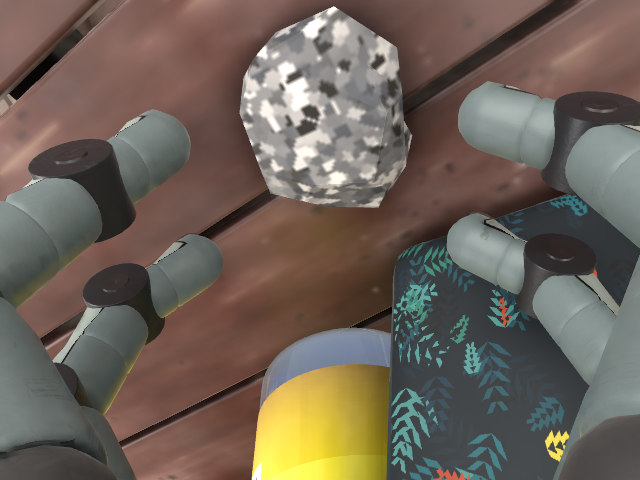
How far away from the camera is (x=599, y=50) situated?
156 millimetres

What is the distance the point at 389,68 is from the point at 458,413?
0.104 metres

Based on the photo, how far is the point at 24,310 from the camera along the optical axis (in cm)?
22.1

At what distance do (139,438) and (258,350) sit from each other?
0.106m

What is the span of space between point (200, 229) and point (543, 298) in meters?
0.129

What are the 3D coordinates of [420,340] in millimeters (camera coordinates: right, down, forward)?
(33, 33, 164)

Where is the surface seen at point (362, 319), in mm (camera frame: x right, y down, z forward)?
(19, 36, 227)

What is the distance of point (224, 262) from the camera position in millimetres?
206

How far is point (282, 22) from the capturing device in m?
0.150

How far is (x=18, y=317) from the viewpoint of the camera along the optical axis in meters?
0.069

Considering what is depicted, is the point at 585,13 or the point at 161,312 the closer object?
the point at 161,312

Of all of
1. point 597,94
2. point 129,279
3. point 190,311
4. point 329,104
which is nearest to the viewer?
point 597,94

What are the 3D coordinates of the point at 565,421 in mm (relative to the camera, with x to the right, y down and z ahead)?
(65, 48, 131)

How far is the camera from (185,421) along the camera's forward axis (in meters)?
0.273

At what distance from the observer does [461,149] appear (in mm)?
176

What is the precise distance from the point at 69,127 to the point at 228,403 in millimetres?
161

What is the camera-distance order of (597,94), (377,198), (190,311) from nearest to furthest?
1. (597,94)
2. (377,198)
3. (190,311)

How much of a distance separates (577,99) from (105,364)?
11.3cm

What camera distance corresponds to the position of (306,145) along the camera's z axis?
155 mm

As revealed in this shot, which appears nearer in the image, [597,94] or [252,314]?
[597,94]

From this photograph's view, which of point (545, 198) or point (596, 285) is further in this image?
point (545, 198)

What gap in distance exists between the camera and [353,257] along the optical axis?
205 millimetres

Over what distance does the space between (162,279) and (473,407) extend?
0.095 m
